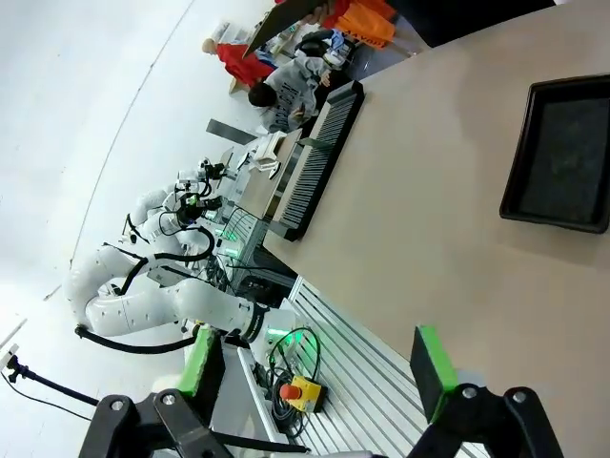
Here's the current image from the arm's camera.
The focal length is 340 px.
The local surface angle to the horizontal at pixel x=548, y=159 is 2 deg.
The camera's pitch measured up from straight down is 68 deg.
